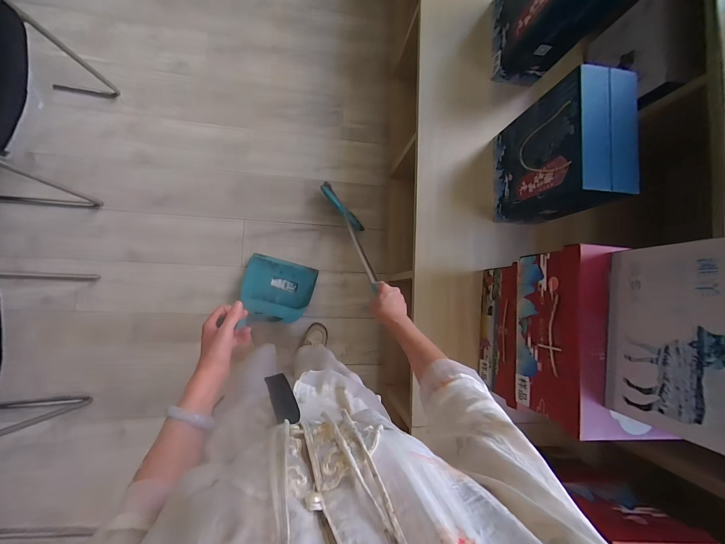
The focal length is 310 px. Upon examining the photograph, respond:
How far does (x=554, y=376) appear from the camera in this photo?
679 millimetres

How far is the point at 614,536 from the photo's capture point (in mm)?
677

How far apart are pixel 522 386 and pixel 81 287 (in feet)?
5.21

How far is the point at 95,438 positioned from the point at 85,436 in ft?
0.13

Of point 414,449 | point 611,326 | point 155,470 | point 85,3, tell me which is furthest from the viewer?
point 85,3

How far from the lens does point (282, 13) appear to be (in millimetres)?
1601

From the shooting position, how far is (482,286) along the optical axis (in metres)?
1.03

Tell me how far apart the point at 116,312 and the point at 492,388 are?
1.45m

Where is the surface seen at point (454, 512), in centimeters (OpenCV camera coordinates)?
(6.7, 17.5, 22.2)

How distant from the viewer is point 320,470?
0.25m

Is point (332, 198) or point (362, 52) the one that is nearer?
point (332, 198)

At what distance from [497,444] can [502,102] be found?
1.20m

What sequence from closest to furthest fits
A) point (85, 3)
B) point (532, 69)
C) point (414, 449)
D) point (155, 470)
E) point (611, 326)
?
1. point (414, 449)
2. point (155, 470)
3. point (611, 326)
4. point (532, 69)
5. point (85, 3)

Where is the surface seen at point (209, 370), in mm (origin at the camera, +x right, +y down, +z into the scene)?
(-230, 148, 460)

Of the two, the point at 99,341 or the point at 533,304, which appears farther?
the point at 99,341

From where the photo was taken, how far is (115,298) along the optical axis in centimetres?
124.4

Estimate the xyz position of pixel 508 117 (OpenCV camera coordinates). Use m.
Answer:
(0.529, -0.559, 1.103)

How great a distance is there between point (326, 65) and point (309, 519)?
191.2 cm

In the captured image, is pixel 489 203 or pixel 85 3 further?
pixel 85 3

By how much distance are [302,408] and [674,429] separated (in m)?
0.60

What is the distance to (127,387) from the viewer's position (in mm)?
1234

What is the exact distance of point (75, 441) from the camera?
1.17 meters

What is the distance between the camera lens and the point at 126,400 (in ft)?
4.02
